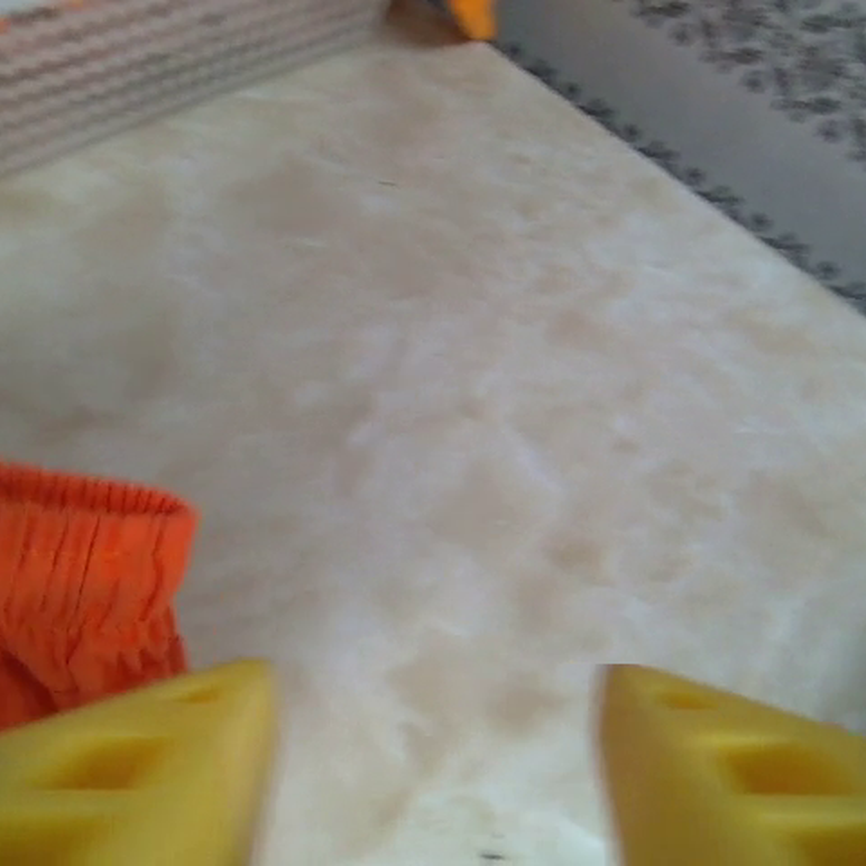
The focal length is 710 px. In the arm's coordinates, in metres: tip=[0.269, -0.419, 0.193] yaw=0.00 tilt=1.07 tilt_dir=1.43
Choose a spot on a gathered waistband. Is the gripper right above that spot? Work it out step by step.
Gathered waistband: at (20, 569)
Spot straight below the gripper: (308, 826)
Offset right in the image ≈ -0.100 m
Offset up in the image ≈ 0.065 m
Image right, in the arm's axes = (cos(yaw), sin(yaw)) = (cos(0.00), sin(0.00)) = (1.000, 0.000)
Image up, in the arm's axes = (-sin(yaw), cos(yaw)) = (0.000, 1.000)
Move = offset right · image right + offset up · image up = -0.100 · (1.000, 0.000) + 0.065 · (0.000, 1.000) = (-0.100, 0.065) m
Goal = tip + move = (0.269, -0.419) + (-0.100, 0.065) = (0.169, -0.354) m
Length of the move = √((-0.100)² + 0.065²) = 0.119 m
Lined up (within 0.02 m)? 0.119 ≥ 0.02, so no
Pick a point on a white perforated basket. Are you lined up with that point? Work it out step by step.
White perforated basket: at (101, 64)
Spot straight below the gripper: (308, 826)
Offset right in the image ≈ -0.132 m
Offset up in the image ≈ 0.298 m
Image right, in the arm's axes = (cos(yaw), sin(yaw)) = (cos(0.00), sin(0.00)) = (1.000, 0.000)
Image up, in the arm's axes = (-sin(yaw), cos(yaw)) = (0.000, 1.000)
Move = offset right · image right + offset up · image up = -0.132 · (1.000, 0.000) + 0.298 · (0.000, 1.000) = (-0.132, 0.298) m
Goal = tip + move = (0.269, -0.419) + (-0.132, 0.298) = (0.137, -0.121) m
Length of the move = √((-0.132)² + 0.298²) = 0.326 m
Lined up (within 0.02 m)? 0.326 ≥ 0.02, so no
